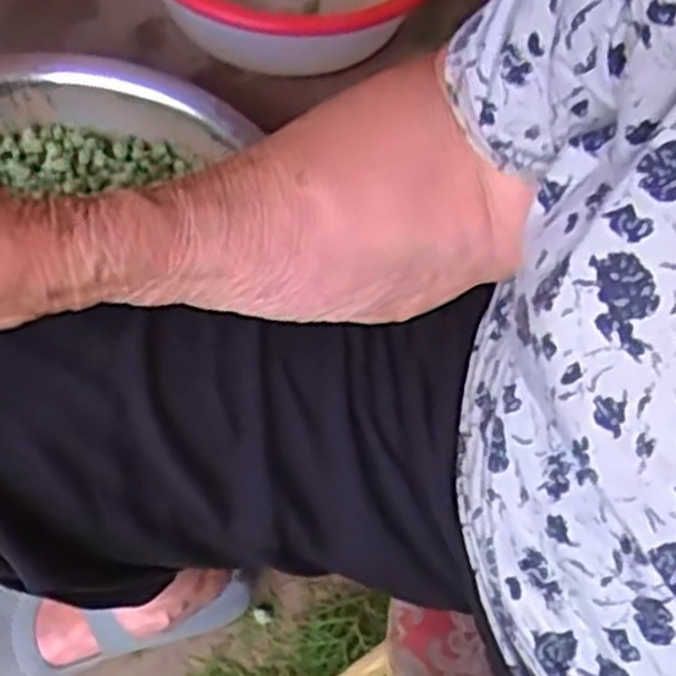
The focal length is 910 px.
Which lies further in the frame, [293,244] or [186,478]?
[186,478]

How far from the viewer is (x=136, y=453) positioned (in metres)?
0.386

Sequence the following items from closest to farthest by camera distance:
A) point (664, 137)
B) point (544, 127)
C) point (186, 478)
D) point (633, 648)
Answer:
point (664, 137)
point (633, 648)
point (544, 127)
point (186, 478)

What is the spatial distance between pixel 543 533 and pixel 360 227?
133 mm

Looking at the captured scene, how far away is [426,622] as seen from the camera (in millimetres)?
470

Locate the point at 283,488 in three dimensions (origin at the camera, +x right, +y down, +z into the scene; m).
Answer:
(-0.026, 0.069, 0.419)

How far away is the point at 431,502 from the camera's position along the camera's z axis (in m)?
0.420

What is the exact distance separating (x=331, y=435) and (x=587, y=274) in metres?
0.168

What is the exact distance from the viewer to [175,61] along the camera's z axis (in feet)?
3.576

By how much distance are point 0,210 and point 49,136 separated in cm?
58.6

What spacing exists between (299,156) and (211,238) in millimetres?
47

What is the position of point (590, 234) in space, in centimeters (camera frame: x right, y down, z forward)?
(7.2, -2.9, 27.2)

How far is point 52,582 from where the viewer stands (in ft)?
1.297

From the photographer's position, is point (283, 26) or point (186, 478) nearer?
point (186, 478)

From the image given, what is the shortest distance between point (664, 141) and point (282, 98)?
0.908 metres

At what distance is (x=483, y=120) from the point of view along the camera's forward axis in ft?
1.104

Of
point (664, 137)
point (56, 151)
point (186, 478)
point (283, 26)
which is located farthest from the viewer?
point (283, 26)

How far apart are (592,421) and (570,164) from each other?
0.088 metres

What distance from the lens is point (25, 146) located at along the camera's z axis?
0.842 metres

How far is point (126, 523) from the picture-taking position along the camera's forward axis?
0.399 metres

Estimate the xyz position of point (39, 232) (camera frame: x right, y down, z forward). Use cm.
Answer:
(-10.1, -3.6, 30.4)

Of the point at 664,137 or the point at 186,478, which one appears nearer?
the point at 664,137

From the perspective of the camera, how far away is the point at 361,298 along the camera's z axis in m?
0.379
